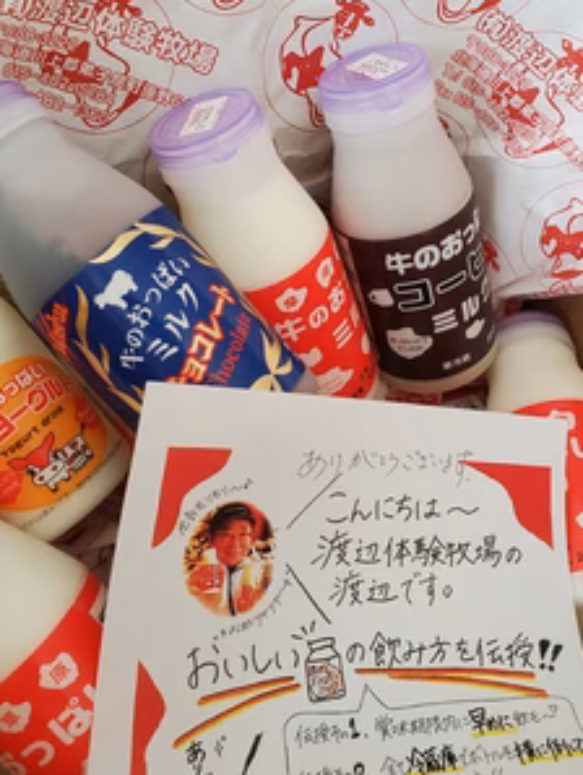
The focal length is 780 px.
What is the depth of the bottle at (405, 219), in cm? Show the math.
Edge pixels: (358, 49), (456, 391)
Physical size ≈ 14.2 cm
Size in pixels = √((456 − 358)² + (391 − 49)²) = 356 px
Distance = focal length × physical size / size in pixels = 780 × 14.2 / 356 = 31.1 cm
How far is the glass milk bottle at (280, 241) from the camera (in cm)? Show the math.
Edge pixels: (184, 100), (362, 397)
Physical size ≈ 13.1 cm
Size in pixels = √((362 − 184)² + (397 − 100)²) = 346 px
Distance = focal length × physical size / size in pixels = 780 × 13.1 / 346 = 29.5 cm
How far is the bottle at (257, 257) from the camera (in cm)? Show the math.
Edge pixels: (184, 101), (360, 397)
Physical size ≈ 13.1 cm
Size in pixels = √((360 − 184)² + (397 − 101)²) = 344 px
Distance = focal length × physical size / size in pixels = 780 × 13.1 / 344 = 29.7 cm
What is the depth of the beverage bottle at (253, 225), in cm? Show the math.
Edge pixels: (182, 100), (362, 398)
Physical size ≈ 13.2 cm
Size in pixels = √((362 − 182)² + (398 − 100)²) = 348 px
Distance = focal length × physical size / size in pixels = 780 × 13.2 / 348 = 29.6 cm
